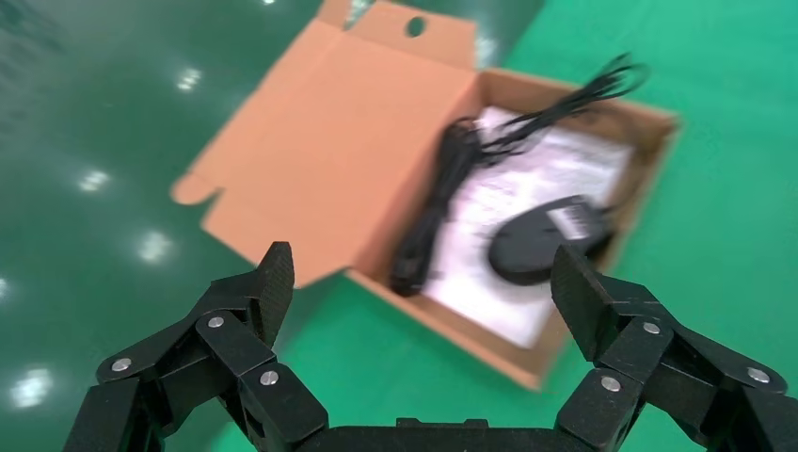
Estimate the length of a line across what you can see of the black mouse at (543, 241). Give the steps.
Real size ≈ 9.9 cm
Opposite edges: (493, 270), (599, 209)
Apparent size = √((599 - 493)² + (270 - 209)²) = 122 px
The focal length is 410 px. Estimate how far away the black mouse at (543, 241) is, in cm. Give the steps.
Depth = focal length × real size / apparent size = 410 × 9.9 / 122 = 33.3 cm
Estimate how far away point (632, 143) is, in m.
0.36
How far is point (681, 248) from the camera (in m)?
0.31
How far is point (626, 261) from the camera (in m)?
0.33
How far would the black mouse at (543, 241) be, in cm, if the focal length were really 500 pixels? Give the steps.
Depth = focal length × real size / apparent size = 500 × 9.9 / 122 = 40.6 cm
